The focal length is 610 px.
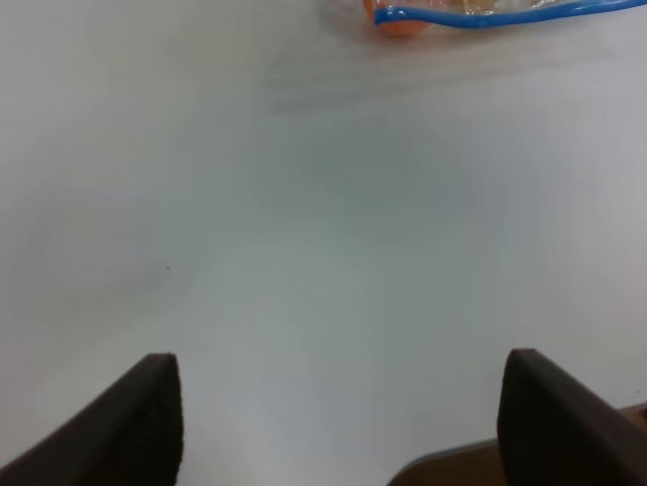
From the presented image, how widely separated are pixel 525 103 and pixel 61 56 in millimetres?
385

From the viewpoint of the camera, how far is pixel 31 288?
0.397 metres

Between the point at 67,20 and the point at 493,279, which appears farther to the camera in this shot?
the point at 67,20

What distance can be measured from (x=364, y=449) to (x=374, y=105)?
276 mm

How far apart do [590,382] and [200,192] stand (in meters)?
0.288

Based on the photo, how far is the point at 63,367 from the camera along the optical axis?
0.367 metres

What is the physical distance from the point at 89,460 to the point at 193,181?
38.0cm

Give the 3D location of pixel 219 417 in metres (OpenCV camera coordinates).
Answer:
(-0.063, 0.098, 0.354)

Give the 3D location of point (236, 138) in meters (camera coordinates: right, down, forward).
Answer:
(-0.072, -0.084, 0.474)

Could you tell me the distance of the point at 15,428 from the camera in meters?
0.345

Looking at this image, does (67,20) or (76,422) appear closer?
(76,422)

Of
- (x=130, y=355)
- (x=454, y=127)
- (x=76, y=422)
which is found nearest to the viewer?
(x=76, y=422)

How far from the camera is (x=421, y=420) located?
0.357 metres

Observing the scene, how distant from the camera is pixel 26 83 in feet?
1.615

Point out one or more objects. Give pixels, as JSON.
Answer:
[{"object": "bag", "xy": [485, 13]}]

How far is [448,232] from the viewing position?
0.436 metres

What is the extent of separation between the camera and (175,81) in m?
0.503

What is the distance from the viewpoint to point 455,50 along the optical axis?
544mm
